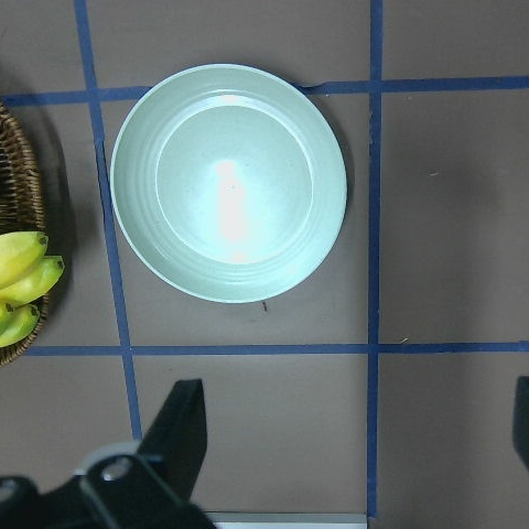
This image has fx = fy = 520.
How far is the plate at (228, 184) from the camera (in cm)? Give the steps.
Physical span ≈ 19.7 cm
Edge pixels: (228, 64), (228, 301)
Span in pixels = 301 - 64 = 237 px
Depth = focal length · physical span / span in pixels = 520 · 19.7 / 237 = 43.2 cm
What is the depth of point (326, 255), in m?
0.444
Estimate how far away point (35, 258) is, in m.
0.390
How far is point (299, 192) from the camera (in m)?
0.443
